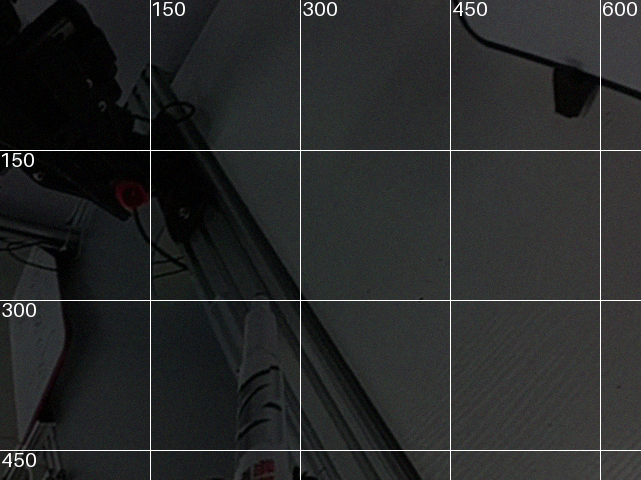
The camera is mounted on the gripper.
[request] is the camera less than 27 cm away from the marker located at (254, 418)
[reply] yes
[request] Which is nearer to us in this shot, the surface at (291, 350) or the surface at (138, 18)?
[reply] the surface at (291, 350)
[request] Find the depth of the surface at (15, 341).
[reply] around 93.4 cm
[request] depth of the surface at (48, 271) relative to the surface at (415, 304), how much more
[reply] around 49.0 cm
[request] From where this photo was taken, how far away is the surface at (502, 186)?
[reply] around 36.2 cm
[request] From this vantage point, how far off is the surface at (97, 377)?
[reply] around 71.5 cm
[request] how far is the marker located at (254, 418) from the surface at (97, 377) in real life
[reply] around 68.8 cm
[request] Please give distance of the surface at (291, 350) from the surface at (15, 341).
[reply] around 72.0 cm
